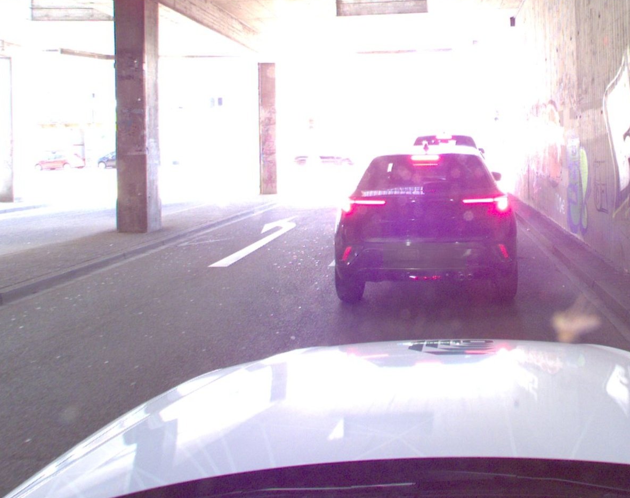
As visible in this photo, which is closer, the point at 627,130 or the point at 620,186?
the point at 627,130

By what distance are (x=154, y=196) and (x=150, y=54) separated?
7.98 ft

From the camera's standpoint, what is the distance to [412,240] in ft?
15.2

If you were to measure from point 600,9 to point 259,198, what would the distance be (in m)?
11.1

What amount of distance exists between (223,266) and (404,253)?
332cm

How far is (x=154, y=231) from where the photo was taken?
9.99m

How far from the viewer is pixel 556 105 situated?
805 centimetres

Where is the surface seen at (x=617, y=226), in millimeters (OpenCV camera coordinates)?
(3540, -188, 5541)

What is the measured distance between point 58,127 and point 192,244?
50.6 meters

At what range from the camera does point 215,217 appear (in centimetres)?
1160

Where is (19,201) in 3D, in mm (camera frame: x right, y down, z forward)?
(-8808, -1704, 18849)

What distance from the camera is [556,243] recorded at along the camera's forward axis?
6946mm

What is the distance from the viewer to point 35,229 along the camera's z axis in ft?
39.7

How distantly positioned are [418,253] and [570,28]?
16.2 ft

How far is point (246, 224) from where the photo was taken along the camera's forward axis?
11.0 m

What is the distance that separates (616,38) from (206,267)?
5.79 m

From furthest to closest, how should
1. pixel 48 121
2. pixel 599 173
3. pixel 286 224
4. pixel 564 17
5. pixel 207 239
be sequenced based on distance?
pixel 48 121
pixel 286 224
pixel 207 239
pixel 564 17
pixel 599 173

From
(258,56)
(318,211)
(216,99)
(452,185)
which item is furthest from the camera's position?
(216,99)

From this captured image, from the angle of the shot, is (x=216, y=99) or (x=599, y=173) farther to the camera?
(x=216, y=99)

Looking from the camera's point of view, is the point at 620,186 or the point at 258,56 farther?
the point at 258,56

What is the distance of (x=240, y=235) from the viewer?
31.5 ft

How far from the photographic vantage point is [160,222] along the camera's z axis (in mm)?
10240

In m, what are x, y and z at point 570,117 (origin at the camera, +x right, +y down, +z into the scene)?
(3.93, -1.93, 7.19)
